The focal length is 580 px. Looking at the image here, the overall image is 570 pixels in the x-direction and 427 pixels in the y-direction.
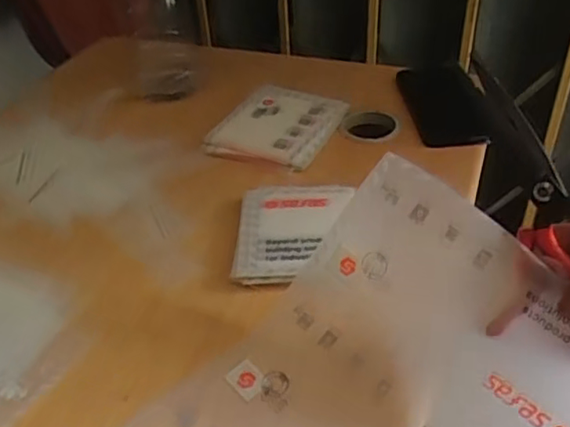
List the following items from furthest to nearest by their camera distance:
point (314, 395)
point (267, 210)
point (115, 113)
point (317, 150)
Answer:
1. point (115, 113)
2. point (317, 150)
3. point (267, 210)
4. point (314, 395)

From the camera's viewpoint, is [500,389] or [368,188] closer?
[500,389]

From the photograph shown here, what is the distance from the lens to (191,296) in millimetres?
464

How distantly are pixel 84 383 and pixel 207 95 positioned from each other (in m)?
0.418

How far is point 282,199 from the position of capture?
53.3 centimetres

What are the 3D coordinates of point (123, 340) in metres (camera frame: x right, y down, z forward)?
(-0.122, 0.096, 0.440)

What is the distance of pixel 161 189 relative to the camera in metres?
0.571

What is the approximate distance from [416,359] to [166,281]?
0.682 ft

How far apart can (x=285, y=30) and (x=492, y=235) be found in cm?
75.6

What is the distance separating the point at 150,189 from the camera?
0.573 m

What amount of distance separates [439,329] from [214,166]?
0.968ft

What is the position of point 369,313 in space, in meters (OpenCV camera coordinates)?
(0.059, 0.070, 0.408)

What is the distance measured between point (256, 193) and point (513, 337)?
260 millimetres

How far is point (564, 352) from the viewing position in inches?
14.20

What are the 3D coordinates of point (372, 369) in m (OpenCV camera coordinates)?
(0.059, 0.105, 0.395)

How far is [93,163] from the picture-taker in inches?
23.41

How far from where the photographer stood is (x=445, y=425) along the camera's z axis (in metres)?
0.367

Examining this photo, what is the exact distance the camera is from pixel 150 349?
0.433 m

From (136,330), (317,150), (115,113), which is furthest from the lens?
(115,113)

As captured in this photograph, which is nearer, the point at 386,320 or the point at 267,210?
the point at 386,320

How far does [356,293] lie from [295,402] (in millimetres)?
86

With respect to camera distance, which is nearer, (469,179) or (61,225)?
(61,225)

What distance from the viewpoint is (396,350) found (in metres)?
0.394
